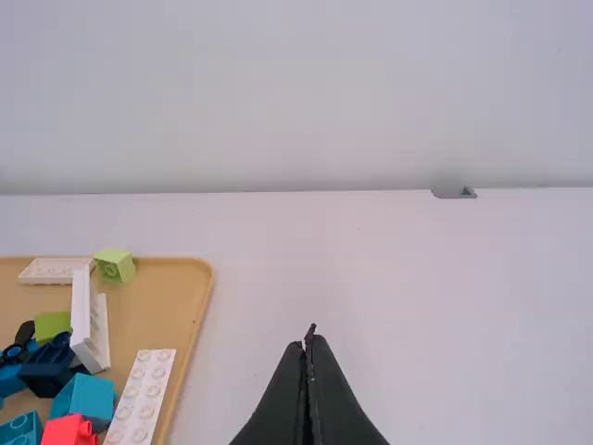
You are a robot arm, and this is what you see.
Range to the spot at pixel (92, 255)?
~430 millimetres

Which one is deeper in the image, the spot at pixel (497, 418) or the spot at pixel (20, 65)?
the spot at pixel (20, 65)

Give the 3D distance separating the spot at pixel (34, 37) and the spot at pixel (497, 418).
~659 millimetres

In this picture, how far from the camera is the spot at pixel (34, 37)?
~466 millimetres

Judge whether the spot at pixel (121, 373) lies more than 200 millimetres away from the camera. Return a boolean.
true

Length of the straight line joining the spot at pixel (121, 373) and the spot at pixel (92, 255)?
~193 millimetres

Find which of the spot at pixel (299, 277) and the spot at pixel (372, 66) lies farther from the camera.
the spot at pixel (372, 66)

